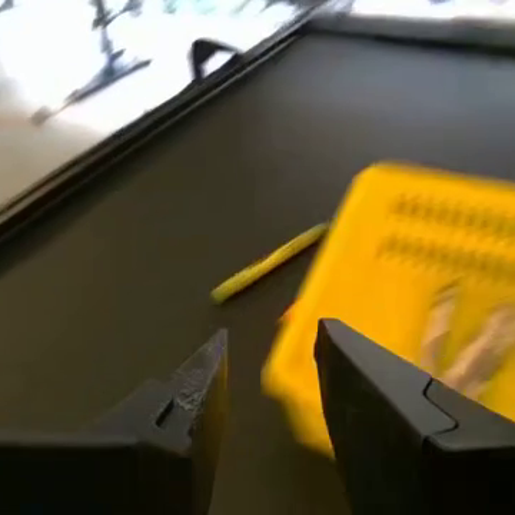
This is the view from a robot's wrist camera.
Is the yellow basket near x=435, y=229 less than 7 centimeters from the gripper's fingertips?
no
